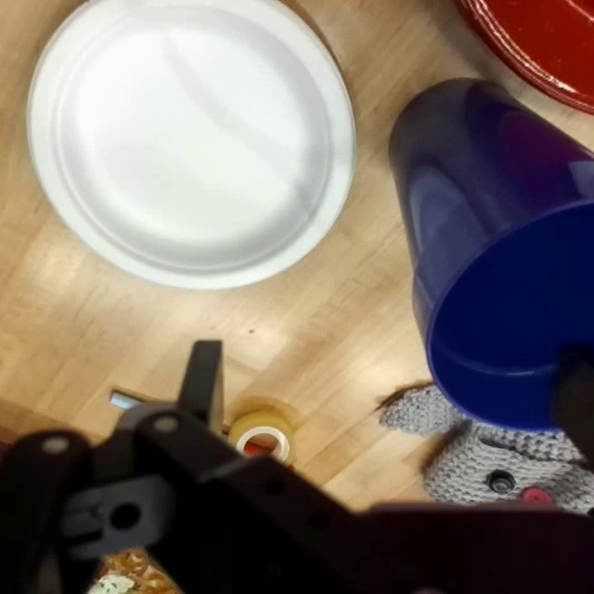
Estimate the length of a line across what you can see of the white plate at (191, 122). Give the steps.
True span ~ 15.3 cm
Edges: (30, 144), (354, 144)
Span in the image = 354 - 30 = 324 px
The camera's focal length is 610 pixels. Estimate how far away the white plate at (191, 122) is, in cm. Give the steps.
Depth = focal length * true span / span in the image = 610 * 15.3 / 324 = 28.8 cm
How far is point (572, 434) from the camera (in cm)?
15.2
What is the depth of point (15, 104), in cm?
29.3
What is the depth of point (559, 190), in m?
0.168
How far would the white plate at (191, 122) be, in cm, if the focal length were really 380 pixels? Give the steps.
Depth = focal length * true span / span in the image = 380 * 15.3 / 324 = 17.9 cm
